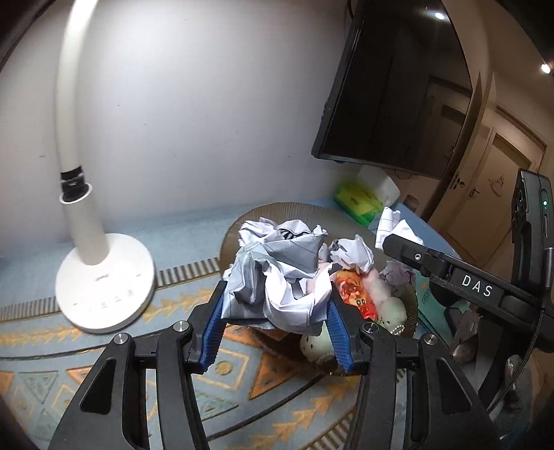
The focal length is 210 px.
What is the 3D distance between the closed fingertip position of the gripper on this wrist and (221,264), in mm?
97

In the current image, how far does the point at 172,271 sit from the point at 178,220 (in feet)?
0.354

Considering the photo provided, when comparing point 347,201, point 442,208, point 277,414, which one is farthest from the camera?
point 442,208

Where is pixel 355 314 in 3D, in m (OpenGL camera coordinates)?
(0.036, -0.037, -0.085)

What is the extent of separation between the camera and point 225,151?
32.0cm

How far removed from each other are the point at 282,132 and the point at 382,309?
32.4cm

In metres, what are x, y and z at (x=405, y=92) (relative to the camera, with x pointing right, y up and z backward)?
(0.255, 0.268, -0.290)

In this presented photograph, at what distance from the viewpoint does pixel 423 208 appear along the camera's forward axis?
1.404 meters

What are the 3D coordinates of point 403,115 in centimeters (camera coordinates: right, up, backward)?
(26.3, 23.7, -32.9)

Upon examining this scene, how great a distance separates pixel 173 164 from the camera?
0.284 meters

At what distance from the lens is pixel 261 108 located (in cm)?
30.2

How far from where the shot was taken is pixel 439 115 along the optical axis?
1.385ft

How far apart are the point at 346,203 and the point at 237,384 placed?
0.482 metres

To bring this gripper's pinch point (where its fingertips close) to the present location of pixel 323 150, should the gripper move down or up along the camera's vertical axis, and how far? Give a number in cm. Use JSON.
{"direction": "up", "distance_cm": 15.1}

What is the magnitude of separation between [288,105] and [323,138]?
108 mm

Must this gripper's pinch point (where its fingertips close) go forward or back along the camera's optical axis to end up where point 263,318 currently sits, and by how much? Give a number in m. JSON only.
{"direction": "back", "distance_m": 0.031}

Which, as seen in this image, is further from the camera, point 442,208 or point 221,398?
point 442,208

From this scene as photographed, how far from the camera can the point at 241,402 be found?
16.2cm

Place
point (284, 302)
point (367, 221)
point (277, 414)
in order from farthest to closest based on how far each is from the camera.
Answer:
point (367, 221) → point (277, 414) → point (284, 302)

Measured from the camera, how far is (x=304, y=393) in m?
0.183

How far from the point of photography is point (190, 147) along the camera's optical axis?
0.283 m

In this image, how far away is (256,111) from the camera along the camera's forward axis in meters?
0.301

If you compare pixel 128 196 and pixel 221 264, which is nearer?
pixel 221 264

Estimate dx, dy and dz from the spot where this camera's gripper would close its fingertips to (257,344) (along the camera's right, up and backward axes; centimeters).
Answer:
(-2.0, -9.7, -9.1)

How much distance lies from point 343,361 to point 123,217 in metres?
0.348

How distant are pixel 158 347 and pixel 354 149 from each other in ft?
1.179

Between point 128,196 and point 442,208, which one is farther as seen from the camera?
point 442,208
